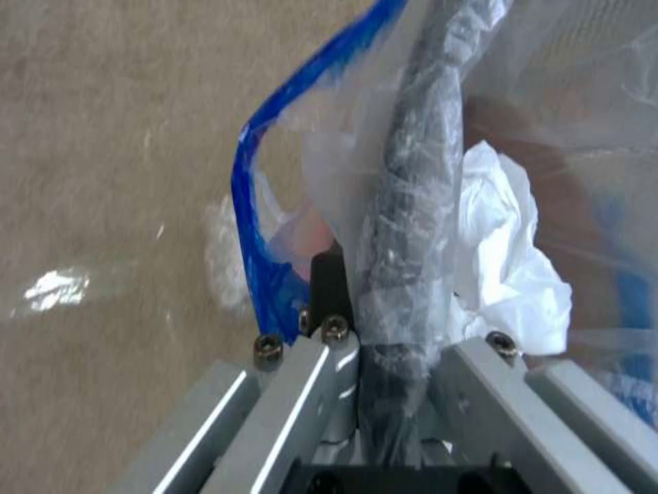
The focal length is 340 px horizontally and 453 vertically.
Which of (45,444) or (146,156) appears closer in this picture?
(45,444)

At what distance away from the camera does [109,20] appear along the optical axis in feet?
1.43

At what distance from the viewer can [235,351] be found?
0.43 meters

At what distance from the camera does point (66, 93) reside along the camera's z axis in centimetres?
40.8

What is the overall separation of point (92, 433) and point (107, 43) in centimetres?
36.3

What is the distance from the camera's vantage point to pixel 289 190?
0.48 m

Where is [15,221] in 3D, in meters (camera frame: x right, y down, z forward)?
(-0.352, -0.021, 0.372)

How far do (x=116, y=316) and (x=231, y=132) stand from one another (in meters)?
0.23

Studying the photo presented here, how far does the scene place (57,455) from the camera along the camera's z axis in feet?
1.19

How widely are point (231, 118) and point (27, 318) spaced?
0.30m

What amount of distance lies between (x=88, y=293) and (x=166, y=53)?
258mm

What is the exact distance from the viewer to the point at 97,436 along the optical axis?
374 mm

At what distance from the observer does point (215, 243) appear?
43.3cm

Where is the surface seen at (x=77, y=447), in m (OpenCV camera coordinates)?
(-0.278, 0.166, 0.367)

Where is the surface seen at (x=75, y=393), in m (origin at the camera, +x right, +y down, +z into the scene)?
(-0.285, 0.124, 0.373)

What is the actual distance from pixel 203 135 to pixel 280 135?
10.6 centimetres

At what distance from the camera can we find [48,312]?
375mm

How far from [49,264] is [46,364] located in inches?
3.31

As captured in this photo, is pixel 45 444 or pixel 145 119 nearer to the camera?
pixel 45 444

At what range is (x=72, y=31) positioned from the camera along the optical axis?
41.7 cm
